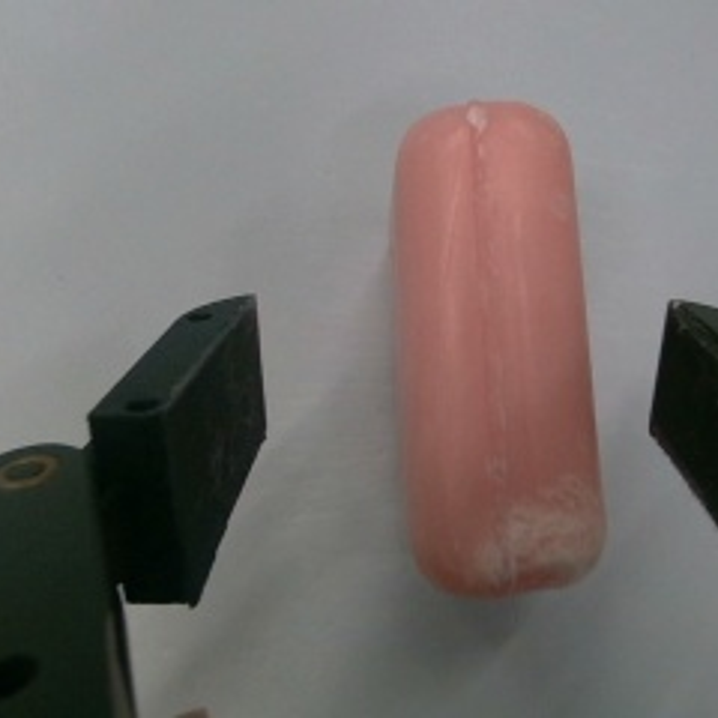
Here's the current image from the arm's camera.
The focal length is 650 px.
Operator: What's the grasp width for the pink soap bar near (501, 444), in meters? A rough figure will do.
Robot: 0.03
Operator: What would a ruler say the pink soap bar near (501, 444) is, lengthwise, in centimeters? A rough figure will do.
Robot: 7
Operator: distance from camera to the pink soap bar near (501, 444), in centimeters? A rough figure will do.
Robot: 9
